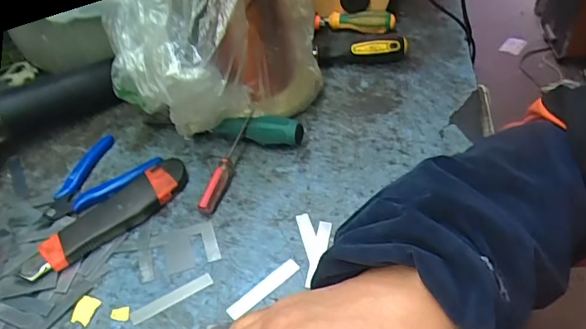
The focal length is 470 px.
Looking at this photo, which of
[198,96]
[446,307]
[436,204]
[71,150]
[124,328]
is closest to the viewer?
[446,307]

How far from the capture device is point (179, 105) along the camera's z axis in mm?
416

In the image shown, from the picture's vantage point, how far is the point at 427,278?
0.812 ft

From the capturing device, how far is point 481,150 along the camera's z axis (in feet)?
1.193

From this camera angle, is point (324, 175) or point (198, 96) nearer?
point (198, 96)

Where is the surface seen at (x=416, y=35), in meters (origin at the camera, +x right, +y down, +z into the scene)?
(0.174, -0.181, 0.665)

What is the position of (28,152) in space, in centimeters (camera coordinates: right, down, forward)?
(-28.6, -1.3, 51.1)

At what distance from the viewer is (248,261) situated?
38.9 cm

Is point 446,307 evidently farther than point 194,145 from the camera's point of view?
No

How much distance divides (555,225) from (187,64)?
0.964 feet

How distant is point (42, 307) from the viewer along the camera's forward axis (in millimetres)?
368

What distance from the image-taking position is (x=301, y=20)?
1.613ft

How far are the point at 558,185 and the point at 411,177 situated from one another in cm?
9.8

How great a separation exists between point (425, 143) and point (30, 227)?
38.4cm

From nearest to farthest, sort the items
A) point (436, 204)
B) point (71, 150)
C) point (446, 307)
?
point (446, 307) < point (436, 204) < point (71, 150)

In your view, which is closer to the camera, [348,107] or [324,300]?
[324,300]

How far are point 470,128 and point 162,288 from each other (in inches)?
13.46

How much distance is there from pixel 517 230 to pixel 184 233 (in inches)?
10.47

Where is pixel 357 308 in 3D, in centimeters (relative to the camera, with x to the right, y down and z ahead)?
(3.4, 7.6, 24.7)

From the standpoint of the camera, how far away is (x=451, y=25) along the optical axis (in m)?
0.678

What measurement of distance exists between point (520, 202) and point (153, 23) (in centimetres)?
30.7

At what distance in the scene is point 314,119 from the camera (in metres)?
0.520

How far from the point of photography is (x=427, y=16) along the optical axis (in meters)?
0.732
